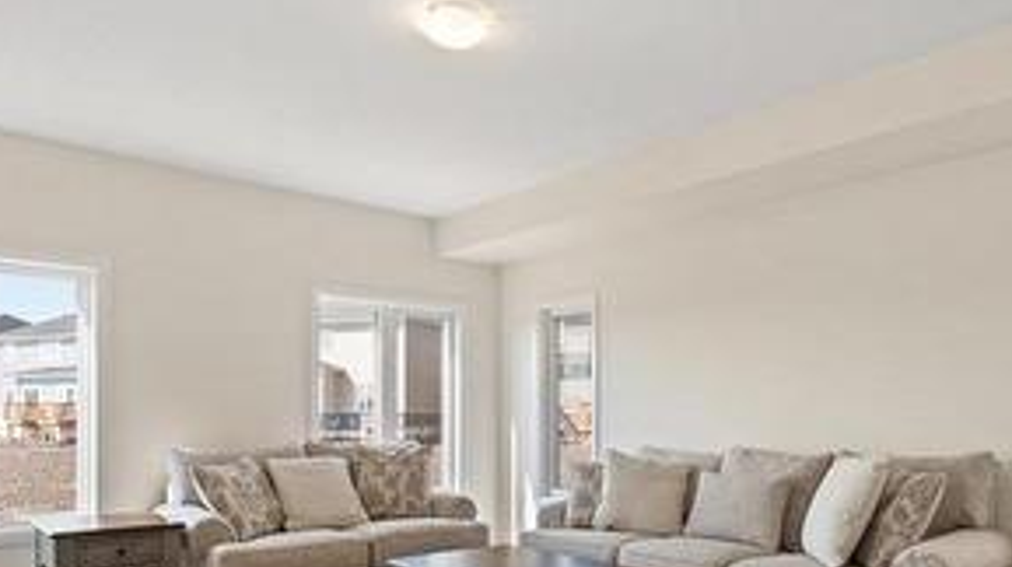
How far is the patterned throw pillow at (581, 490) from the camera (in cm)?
474.0
